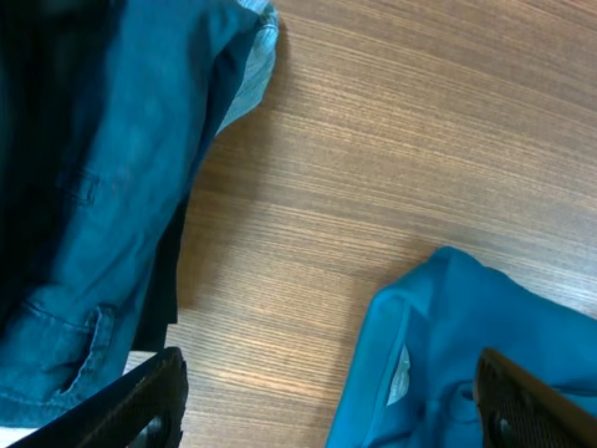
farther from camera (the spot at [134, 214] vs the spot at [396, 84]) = The spot at [396, 84]
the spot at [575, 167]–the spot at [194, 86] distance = 306 mm
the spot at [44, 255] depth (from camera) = 191 mm
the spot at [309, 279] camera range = 305 mm
